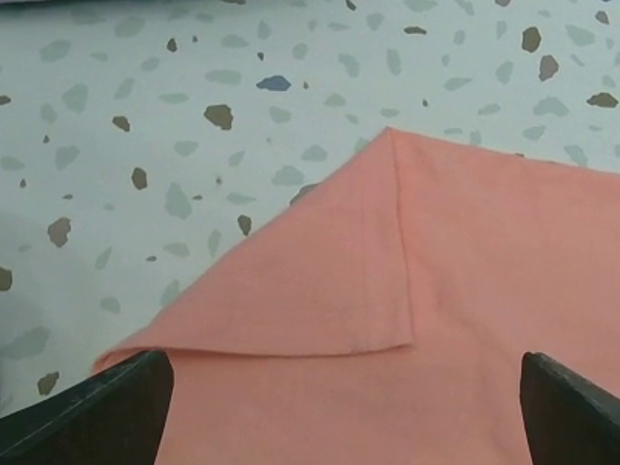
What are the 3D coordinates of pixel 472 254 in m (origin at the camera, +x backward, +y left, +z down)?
(-0.323, -0.089, 0.012)

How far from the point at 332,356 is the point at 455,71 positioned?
192 millimetres

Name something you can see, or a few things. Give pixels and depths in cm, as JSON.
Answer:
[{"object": "shirt", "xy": [323, 288], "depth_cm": 31.3}]

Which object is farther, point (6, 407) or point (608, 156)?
point (608, 156)

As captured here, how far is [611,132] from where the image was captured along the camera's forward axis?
35.1 cm

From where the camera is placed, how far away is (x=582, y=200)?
333 millimetres

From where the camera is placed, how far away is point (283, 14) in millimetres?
391

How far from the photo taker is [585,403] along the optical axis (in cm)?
10.1

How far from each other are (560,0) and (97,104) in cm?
30.0

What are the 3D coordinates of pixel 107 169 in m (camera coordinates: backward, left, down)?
(-0.352, 0.112, -0.035)

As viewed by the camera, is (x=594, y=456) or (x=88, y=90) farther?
(x=88, y=90)

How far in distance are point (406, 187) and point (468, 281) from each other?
6.3 centimetres

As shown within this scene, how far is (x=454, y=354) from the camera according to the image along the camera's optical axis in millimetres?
302

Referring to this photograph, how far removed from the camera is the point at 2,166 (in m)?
0.35

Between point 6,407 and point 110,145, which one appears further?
point 110,145

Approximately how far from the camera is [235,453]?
289 mm

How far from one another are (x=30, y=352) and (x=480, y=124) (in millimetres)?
275

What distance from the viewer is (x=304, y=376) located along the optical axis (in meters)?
0.30
